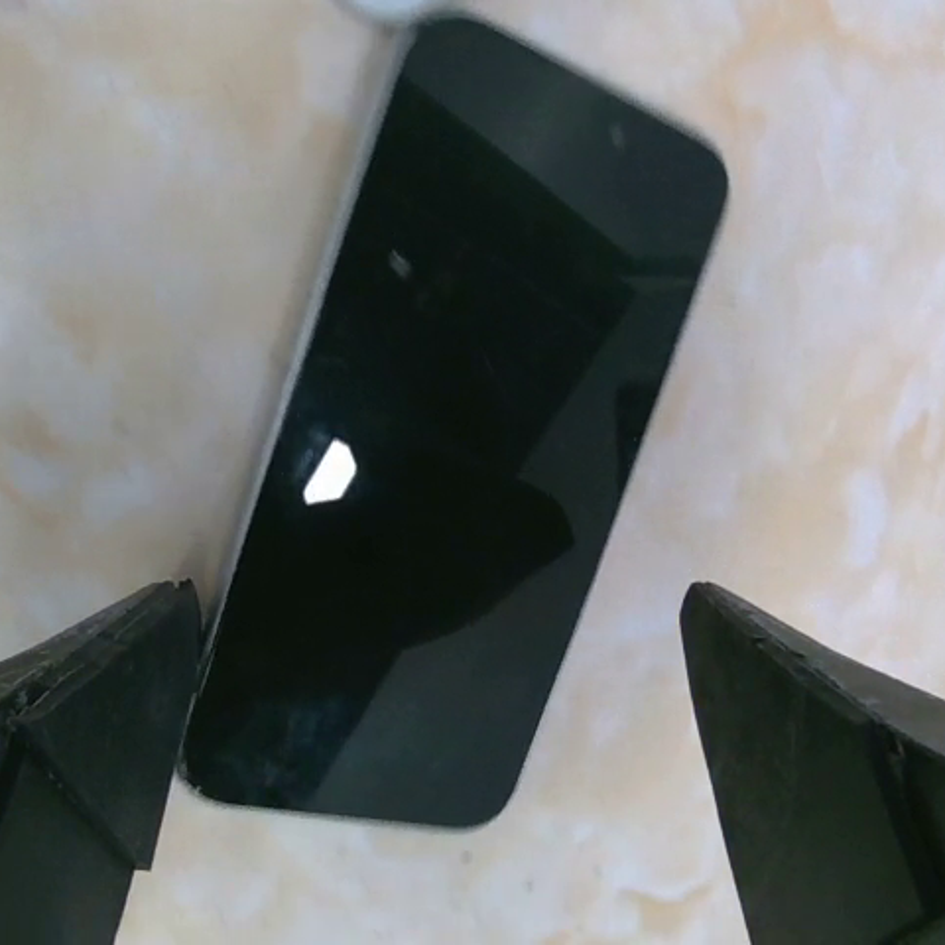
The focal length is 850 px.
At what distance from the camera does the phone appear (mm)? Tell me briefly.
156 mm, roughly.
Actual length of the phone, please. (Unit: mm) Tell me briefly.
It measures roughly 149 mm.
